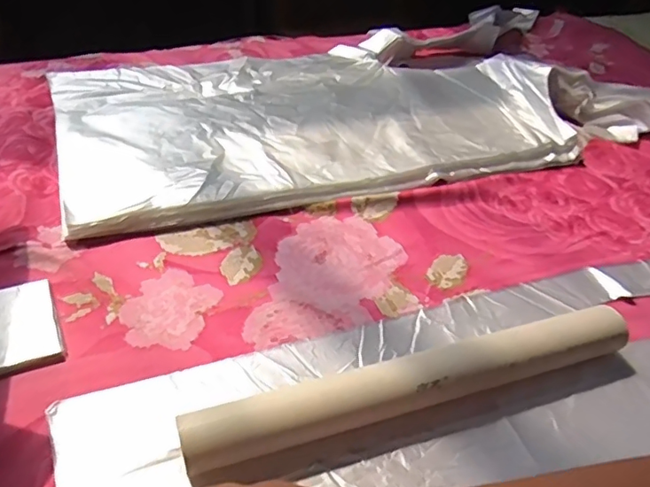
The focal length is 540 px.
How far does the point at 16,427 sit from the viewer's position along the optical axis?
1.190 ft

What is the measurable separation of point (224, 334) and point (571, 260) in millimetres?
346

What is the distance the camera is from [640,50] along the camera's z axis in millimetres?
870

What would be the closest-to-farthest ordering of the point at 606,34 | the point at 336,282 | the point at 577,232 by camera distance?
the point at 336,282, the point at 577,232, the point at 606,34

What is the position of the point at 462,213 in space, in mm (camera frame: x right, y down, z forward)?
(144, -31, 584)

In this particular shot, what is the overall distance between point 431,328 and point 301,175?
0.214 meters

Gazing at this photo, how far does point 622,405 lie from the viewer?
1.432 feet

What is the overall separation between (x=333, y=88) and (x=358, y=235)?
0.829 ft

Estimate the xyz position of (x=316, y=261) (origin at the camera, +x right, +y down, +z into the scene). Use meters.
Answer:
(-0.009, 0.017, 0.513)

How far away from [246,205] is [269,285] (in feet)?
0.327

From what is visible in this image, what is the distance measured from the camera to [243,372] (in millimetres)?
416

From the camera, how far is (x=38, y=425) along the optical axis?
36.5cm

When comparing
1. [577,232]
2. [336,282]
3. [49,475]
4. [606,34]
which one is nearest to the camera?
[49,475]

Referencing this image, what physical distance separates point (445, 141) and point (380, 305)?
0.844 feet

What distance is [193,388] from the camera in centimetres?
40.0

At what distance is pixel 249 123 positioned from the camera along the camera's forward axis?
25.11 inches

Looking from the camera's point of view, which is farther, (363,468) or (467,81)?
(467,81)

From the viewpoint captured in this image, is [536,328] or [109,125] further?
[109,125]

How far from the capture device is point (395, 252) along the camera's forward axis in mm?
532

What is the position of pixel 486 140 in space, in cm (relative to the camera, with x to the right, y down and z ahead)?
(19.2, -12.3, 66.3)

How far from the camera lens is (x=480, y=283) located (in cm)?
51.8

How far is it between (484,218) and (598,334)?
0.582 feet
